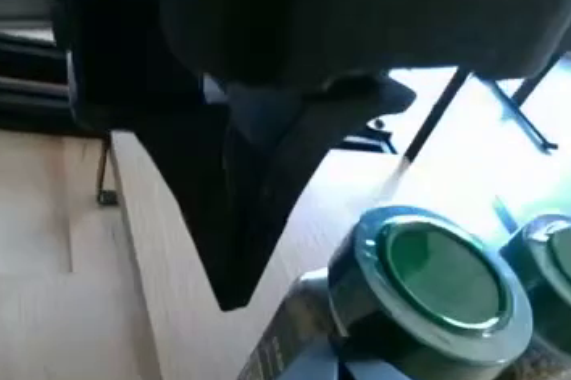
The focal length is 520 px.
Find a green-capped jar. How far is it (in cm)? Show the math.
Position in the image: (428, 298)
Edge pixels: (343, 243), (516, 356)
Size in pixels = sqrt((516 - 343)**2 + (356 - 243)**2) = 207 px
Physical size ~ 4.2 cm
Distance = focal length * physical size / size in pixels = 520 * 4.2 / 207 = 10.6 cm
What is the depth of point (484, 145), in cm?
243.3
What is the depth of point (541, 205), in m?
2.25
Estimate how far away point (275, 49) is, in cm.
5.1
